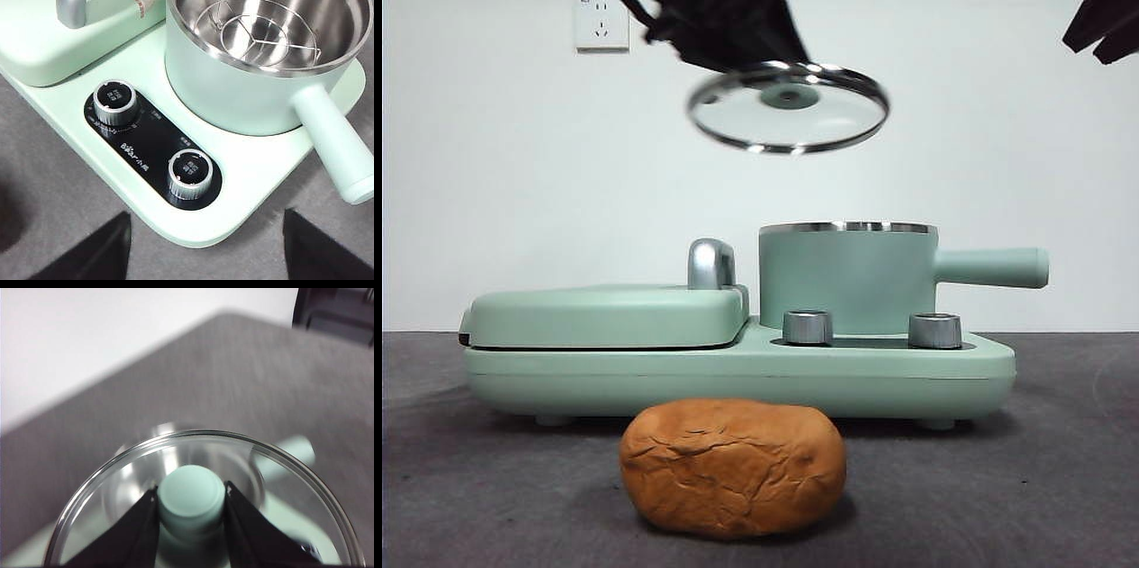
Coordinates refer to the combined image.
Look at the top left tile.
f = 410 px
[request] Between the spot at pixel (303, 179) and the spot at pixel (170, 121), which is nearer the lens?
[reply] spot at pixel (170, 121)
[request] Between the spot at pixel (311, 82) and the steamer @ (266, 37), which is nearer the lens?
[reply] spot at pixel (311, 82)
[request] Between the spot at pixel (350, 198) and the spot at pixel (230, 41), which is nearer the lens?
[reply] spot at pixel (350, 198)
[request] Between the spot at pixel (12, 106) and the spot at pixel (292, 151), which is nearer the lens?
[reply] spot at pixel (292, 151)
[request] Compute the norm of the vector from the steamer @ (266, 37) to the spot at pixel (292, 151). Use cm. Number only.
[reply] 10.7
[request] How far is the spot at pixel (311, 82) from the spot at pixel (303, 179) (cm)? Number only.
[reply] 13.8
